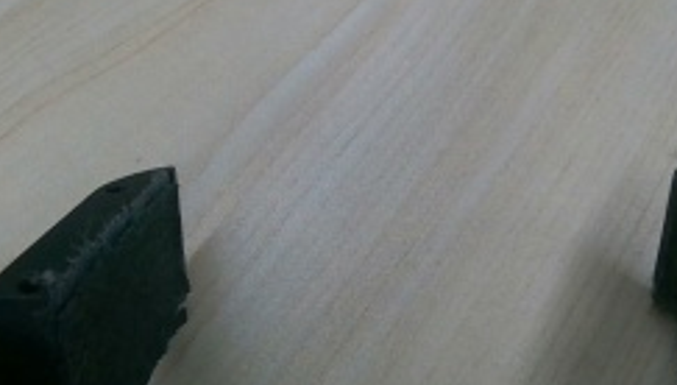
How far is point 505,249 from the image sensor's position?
106 millimetres

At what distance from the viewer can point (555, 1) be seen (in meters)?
0.130

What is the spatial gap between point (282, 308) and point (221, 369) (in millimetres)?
14

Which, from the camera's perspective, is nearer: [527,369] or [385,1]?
[527,369]

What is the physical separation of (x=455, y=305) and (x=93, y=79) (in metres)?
0.085

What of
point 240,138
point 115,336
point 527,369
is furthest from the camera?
point 240,138

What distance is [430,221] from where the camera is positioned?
0.109m

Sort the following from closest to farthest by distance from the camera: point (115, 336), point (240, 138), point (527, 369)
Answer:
1. point (115, 336)
2. point (527, 369)
3. point (240, 138)

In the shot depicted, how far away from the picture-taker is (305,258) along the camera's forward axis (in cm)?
10.7

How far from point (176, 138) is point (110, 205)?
42 mm

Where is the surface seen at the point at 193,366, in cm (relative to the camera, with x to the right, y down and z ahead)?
(-2.3, 2.8, 10.0)

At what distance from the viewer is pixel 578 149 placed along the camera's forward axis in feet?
0.374

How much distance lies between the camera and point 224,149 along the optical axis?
4.61 inches

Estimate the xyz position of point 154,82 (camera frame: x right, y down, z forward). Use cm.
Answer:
(-3.7, -2.3, 12.5)

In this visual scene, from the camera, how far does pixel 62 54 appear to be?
0.422ft

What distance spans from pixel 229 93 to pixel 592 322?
0.080m

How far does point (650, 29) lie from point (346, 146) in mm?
72

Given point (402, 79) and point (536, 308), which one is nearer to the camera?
point (536, 308)

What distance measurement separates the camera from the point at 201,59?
0.415ft

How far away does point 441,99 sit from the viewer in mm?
120

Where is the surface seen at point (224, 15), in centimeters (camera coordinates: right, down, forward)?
(-2.5, -3.9, 13.2)

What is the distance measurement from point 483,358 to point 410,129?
44 mm
